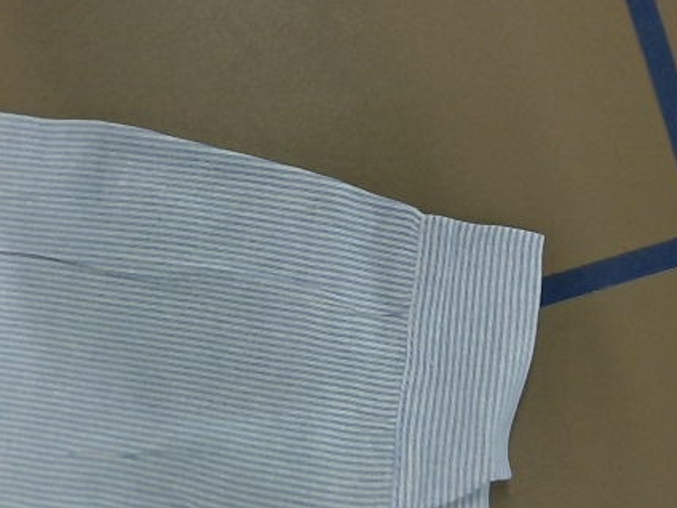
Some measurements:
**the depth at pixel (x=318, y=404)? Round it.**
Pixel (x=318, y=404) lies at roughly 26cm from the camera.

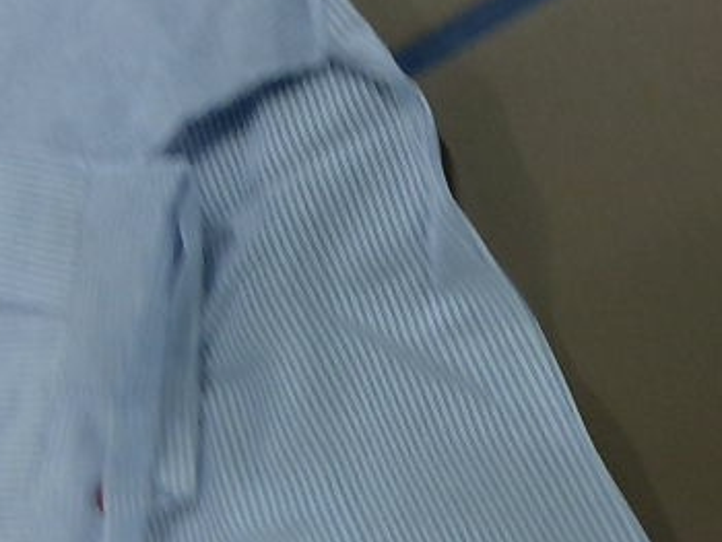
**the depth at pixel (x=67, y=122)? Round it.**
Pixel (x=67, y=122) lies at roughly 28cm from the camera.

